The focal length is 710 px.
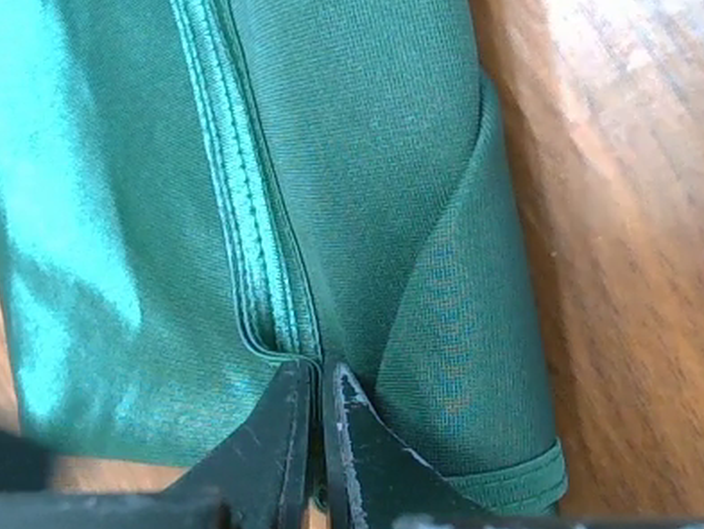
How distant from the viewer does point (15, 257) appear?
0.223m

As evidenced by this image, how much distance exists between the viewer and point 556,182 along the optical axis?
0.120 meters

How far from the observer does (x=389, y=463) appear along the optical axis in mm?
88

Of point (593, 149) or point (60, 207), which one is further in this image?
point (60, 207)

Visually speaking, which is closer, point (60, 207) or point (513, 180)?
point (513, 180)

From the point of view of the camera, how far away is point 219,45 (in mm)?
160

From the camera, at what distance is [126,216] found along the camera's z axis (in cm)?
19.1

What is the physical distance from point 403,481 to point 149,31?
133mm

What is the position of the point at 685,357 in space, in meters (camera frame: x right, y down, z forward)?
(0.052, 0.015, 0.112)

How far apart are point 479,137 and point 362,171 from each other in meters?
0.024

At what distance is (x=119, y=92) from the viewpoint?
18.3 cm

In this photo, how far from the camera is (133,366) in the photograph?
199 mm

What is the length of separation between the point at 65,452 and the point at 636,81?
0.204m

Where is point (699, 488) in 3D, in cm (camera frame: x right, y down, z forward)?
(5.6, 3.6, 11.4)

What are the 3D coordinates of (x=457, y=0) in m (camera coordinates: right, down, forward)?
(0.018, -0.045, 0.124)

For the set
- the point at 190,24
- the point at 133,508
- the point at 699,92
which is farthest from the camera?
the point at 190,24

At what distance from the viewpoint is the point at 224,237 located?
165mm

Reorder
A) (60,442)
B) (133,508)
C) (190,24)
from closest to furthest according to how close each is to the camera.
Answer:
(133,508)
(190,24)
(60,442)

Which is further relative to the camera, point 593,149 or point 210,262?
point 210,262

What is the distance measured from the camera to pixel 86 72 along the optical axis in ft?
0.620

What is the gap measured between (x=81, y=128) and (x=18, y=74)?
1.19 inches
